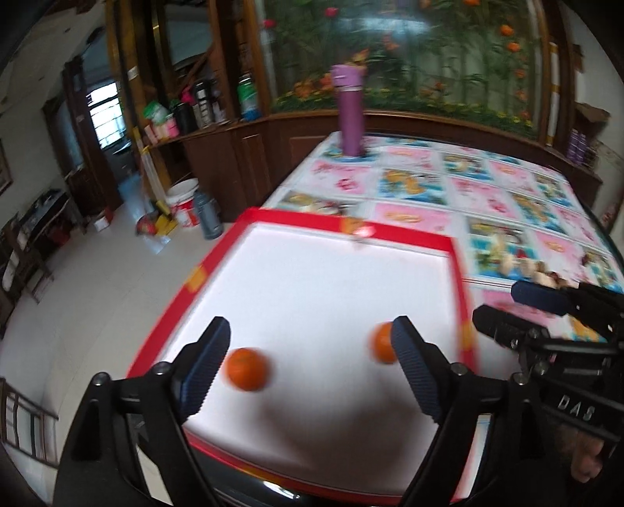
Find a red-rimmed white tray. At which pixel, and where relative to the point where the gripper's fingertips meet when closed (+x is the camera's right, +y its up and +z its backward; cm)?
(351,228), offset (4.9, 6.7, -14.1)

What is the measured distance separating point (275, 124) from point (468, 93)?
118.5 cm

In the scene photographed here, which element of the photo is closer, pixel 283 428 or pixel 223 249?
pixel 283 428

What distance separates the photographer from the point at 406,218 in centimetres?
32.2

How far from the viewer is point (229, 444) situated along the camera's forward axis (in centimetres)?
12.9

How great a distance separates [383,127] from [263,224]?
1139mm

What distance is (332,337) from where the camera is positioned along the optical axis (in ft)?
0.636

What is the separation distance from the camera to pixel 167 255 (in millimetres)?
1552

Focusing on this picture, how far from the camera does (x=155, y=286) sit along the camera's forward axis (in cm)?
132.4

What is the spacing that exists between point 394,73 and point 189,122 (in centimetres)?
132.0

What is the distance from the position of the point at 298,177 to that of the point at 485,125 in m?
1.292

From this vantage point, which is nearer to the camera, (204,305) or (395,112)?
(204,305)

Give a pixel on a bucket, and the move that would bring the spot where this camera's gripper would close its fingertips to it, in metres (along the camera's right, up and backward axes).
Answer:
[183, 207], offset (-0.945, 0.411, -1.477)

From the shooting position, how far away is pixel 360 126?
1.582 feet

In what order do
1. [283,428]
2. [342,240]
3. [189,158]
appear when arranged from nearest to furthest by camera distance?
[283,428] < [342,240] < [189,158]

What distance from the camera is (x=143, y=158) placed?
147.5cm

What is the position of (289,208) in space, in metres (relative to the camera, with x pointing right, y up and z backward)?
(-0.029, 0.073, -0.355)

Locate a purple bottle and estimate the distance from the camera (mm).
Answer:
[351, 111], 455 mm

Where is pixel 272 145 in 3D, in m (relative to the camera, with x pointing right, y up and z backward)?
(-0.231, 0.707, -1.395)

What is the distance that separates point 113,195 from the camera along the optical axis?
8.051ft
